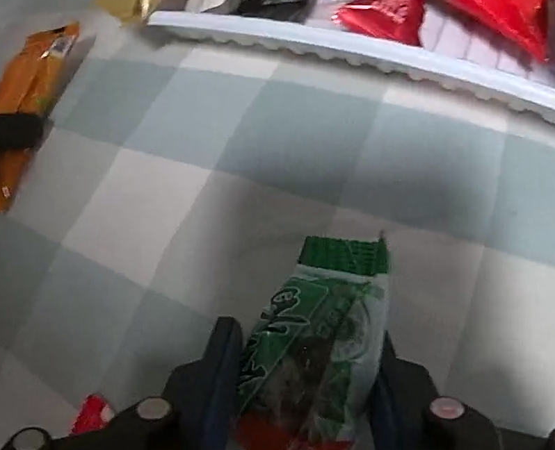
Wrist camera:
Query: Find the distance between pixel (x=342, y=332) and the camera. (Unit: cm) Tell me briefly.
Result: Depth: 9.7 cm.
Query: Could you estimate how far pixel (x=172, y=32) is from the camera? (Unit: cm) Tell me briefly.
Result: 22.0 cm, roughly.
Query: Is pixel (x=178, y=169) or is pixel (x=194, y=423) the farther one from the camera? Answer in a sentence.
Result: Pixel (x=178, y=169) sits farther back.
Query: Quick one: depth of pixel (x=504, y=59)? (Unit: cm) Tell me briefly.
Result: 16.5 cm.
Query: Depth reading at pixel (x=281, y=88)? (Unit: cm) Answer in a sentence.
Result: I'd say 18.2 cm.
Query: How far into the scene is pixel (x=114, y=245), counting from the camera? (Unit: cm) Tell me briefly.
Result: Close to 16.2 cm.
